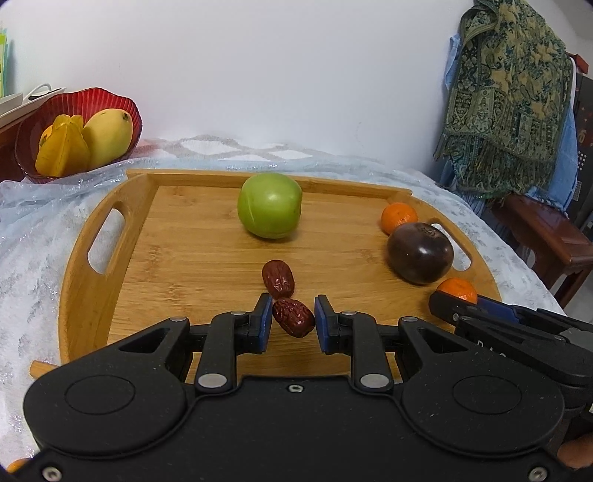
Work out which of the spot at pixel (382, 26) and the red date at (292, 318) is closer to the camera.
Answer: red date at (292, 318)
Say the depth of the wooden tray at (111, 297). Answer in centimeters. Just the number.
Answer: 16.3
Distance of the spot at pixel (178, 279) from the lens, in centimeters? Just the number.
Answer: 19.7
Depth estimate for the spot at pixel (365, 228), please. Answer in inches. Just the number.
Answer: 12.0
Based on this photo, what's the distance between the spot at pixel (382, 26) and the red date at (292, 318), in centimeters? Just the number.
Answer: 64.9
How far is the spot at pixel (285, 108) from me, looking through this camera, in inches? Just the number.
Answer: 22.4
